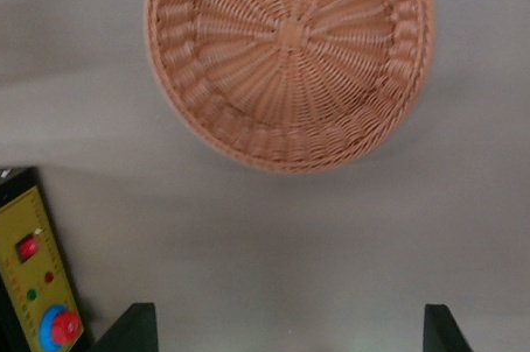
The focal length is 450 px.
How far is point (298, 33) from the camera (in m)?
0.495
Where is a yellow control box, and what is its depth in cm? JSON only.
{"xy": [33, 264], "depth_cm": 55.2}
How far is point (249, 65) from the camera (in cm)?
51.1
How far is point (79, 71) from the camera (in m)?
0.530
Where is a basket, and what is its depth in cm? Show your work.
Pixel: (288, 26)
Endpoints: (145, 26), (434, 26)
Apparent span = 434 - 145 = 289 px
Real span ≈ 29.0 cm
Distance = focal length · real span / apparent span = 450 · 29.0 / 289 = 45.2 cm
